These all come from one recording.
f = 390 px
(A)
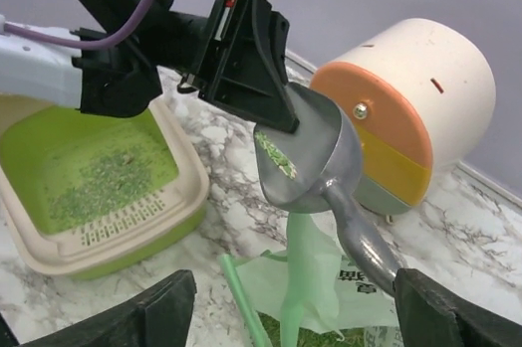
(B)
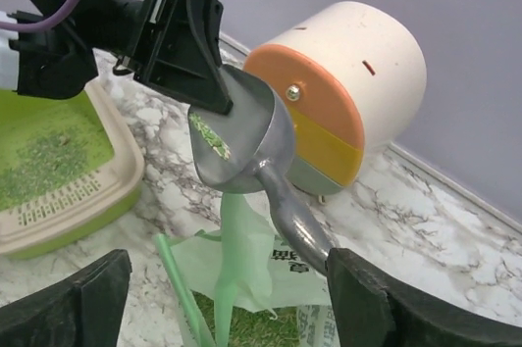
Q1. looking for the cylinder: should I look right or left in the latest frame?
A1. Right.

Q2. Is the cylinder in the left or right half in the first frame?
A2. Right.

